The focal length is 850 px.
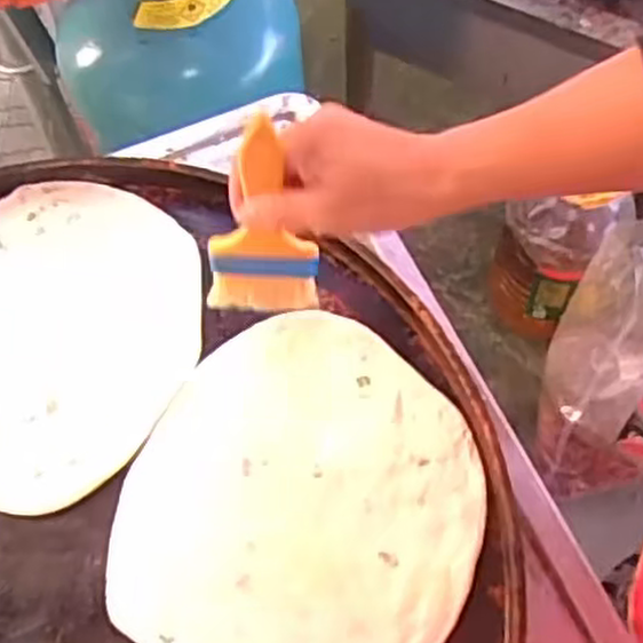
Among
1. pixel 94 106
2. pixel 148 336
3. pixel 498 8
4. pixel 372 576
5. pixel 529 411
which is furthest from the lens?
pixel 529 411

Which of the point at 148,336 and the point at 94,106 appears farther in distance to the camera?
the point at 94,106

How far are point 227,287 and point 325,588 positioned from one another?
0.662ft

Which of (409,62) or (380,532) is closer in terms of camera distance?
(380,532)

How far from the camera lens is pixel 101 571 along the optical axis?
1.733 feet

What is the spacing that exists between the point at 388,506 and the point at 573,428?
768 millimetres

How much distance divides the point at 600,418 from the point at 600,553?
0.217 m

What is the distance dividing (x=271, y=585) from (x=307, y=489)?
6.1 centimetres

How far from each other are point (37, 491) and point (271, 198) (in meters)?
0.251

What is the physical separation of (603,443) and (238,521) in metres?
0.808

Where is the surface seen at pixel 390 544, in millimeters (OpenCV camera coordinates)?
(41, 133, 518)

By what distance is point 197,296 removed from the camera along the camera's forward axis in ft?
1.961

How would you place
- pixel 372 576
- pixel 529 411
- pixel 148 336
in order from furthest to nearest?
1. pixel 529 411
2. pixel 148 336
3. pixel 372 576

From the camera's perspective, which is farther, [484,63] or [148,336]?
[484,63]

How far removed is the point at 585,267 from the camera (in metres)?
1.164

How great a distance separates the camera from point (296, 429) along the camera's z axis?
1.817 feet

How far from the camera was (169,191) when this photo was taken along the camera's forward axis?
0.640 meters

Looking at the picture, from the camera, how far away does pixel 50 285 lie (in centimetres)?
61.3

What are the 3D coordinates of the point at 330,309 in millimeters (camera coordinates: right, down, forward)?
(6, -9, 593)

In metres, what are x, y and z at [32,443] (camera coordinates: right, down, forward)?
(-0.190, 0.080, 0.559)

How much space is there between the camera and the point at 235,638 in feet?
1.641

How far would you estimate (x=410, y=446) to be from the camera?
1.777 feet

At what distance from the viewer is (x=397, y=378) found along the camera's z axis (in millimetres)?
561
